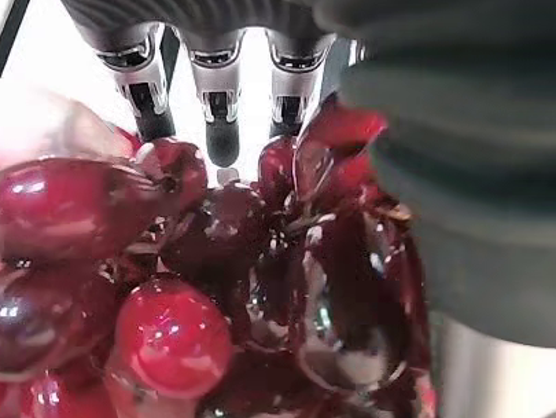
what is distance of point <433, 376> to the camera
From the lens, point <433, 376> is about 76 mm away.

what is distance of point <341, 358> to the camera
From the lens, point <341, 358> is about 70 mm away.

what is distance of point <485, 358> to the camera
From the lens, point <485, 358> is about 64 mm away.

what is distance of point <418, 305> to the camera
From the lens, point <418, 305> is about 77 mm away.

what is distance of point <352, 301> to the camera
From the lens, point <352, 301> is about 76 mm away.

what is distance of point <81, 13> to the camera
From the lens, point <81, 13> is about 90 mm away.

